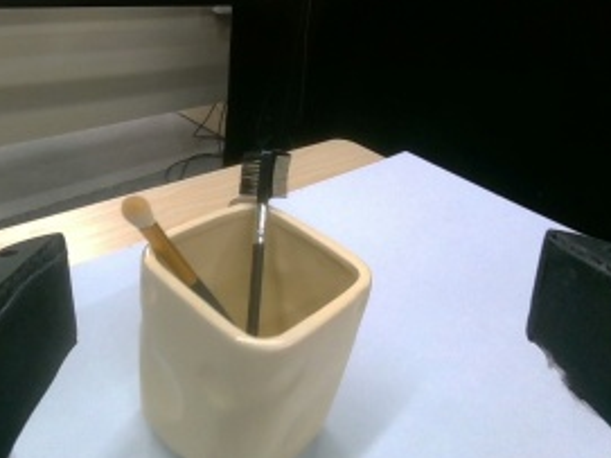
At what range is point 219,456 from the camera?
8.29 inches

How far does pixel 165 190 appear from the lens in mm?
500

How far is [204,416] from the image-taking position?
20.2 cm

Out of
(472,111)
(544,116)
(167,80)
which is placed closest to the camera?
(544,116)

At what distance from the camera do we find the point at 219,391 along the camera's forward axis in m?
0.189

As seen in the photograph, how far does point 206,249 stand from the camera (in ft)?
0.786

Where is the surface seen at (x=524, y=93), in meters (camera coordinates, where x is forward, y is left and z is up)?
(1.096, -0.466, 0.292)

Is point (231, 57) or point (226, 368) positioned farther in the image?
point (231, 57)

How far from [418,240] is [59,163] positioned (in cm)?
150.1

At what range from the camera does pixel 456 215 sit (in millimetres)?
525

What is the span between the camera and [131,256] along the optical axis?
0.369m

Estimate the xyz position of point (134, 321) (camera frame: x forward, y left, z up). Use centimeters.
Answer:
(31.4, 11.3, -6.1)

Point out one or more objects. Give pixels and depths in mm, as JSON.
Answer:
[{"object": "dark-handled comb brush", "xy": [260, 224], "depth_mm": 248}, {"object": "wooden-handled brush", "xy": [163, 249], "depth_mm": 203}]

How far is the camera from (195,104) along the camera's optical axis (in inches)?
70.91

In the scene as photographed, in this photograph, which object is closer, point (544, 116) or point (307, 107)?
point (544, 116)

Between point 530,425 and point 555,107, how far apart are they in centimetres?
91.9

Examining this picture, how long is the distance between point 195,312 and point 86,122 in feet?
4.880

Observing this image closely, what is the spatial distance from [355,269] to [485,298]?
0.229 metres
